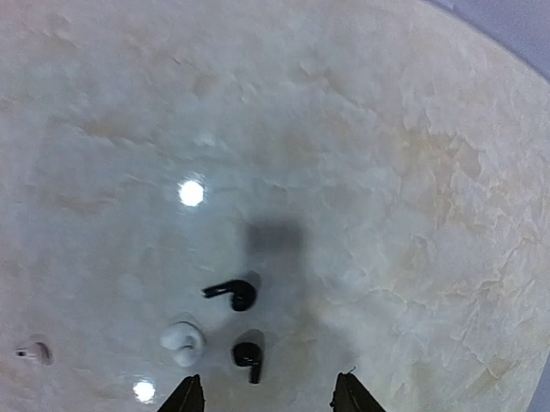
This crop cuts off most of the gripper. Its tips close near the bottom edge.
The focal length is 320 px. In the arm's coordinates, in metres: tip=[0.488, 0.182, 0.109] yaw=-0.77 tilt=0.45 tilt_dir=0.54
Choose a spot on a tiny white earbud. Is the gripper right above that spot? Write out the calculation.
Tiny white earbud: at (181, 342)
Going straight down, the gripper lands at: (247, 312)
Offset right in the picture ≈ -0.042 m
Offset up in the picture ≈ -0.018 m
Picture right, in the arm's axes = (cos(yaw), sin(yaw)) = (cos(-0.77), sin(-0.77)) = (0.718, -0.696)
Picture up, in the arm's axes = (-sin(yaw), cos(yaw)) = (0.696, 0.718)
Move = offset right × picture right + offset up × picture up = -0.042 × (0.718, -0.696) + (-0.018) × (0.696, 0.718) = (-0.043, 0.016) m
Goal = tip + move = (0.488, 0.182) + (-0.043, 0.016) = (0.445, 0.198) m
Length of the move = √((-0.043)² + 0.016²) = 0.046 m
Lined up (within 0.02 m)? 0.046 ≥ 0.02, so no
